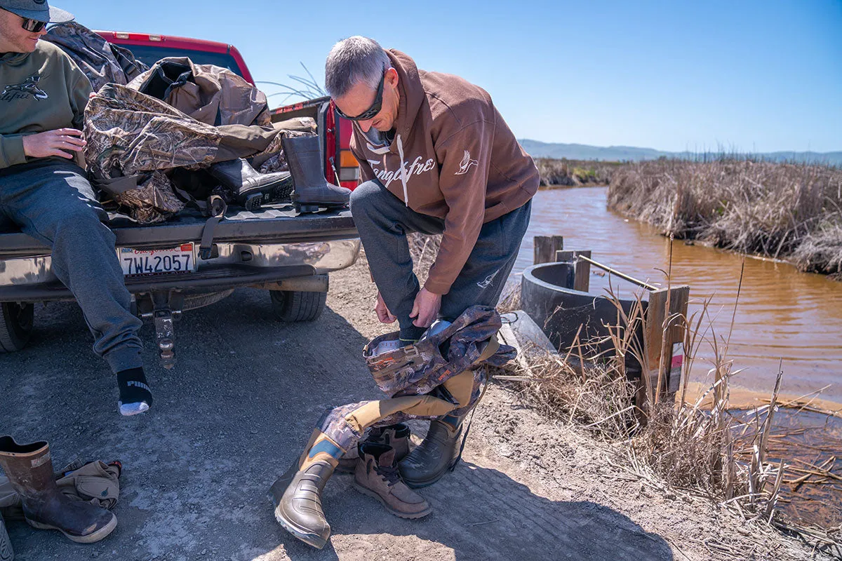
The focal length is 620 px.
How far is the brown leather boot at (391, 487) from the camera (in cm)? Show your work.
Endpoints: (363, 442), (412, 519)
Real span ≈ 35.8 cm
Span in pixels = sqrt((412 - 363)^2 + (519 - 442)^2) = 91 px
Distance = focal length * real span / span in pixels = 620 * 35.8 / 91 = 243.9 cm
